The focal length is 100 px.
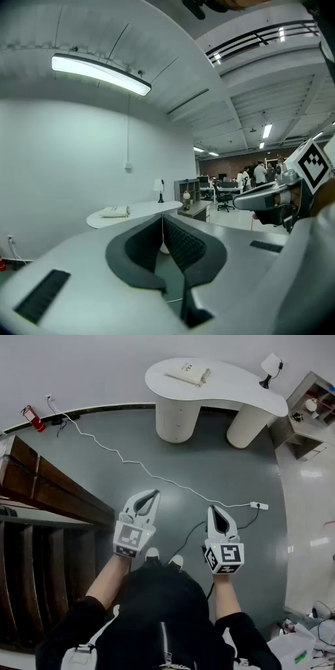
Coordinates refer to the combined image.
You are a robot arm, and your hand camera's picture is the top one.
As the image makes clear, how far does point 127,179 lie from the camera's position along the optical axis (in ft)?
4.488

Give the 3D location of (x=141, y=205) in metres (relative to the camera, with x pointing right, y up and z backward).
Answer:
(-0.354, -0.532, -1.282)

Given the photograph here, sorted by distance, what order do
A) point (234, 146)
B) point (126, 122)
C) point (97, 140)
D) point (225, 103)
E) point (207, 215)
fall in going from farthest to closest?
point (234, 146)
point (207, 215)
point (225, 103)
point (126, 122)
point (97, 140)

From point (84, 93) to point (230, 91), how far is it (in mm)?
2206

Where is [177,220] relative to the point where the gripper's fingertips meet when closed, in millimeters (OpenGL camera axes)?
(9, -3, 14)

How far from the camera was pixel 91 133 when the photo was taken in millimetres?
1050

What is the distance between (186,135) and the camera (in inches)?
101.40

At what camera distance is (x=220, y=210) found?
3.094 meters

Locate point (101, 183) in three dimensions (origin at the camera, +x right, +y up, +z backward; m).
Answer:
(-0.849, -0.199, -1.101)

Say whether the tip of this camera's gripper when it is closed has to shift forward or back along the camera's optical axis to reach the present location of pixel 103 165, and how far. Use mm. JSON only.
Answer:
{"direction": "forward", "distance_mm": 1032}

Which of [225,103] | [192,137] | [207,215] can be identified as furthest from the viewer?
[192,137]

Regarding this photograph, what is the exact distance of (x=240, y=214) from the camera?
2.498m

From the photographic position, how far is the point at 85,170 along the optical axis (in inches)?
38.79

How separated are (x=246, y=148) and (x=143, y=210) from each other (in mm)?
5976

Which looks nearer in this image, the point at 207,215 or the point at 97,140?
the point at 97,140

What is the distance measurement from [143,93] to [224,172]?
17.451 feet

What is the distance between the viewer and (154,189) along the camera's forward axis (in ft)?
4.573

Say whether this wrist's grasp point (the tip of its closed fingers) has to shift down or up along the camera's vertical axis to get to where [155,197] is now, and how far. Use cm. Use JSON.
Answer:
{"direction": "down", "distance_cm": 46.9}

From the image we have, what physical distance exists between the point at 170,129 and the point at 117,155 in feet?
4.364

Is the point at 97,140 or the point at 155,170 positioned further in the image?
the point at 155,170

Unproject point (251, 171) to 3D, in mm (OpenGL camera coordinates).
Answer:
(4487, -226, -4405)

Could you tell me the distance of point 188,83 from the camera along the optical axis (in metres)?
1.289

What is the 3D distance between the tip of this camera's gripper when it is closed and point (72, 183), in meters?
1.336

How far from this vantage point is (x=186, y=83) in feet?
4.236

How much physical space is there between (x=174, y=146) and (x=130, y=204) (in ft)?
4.821

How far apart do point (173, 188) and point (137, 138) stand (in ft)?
3.935
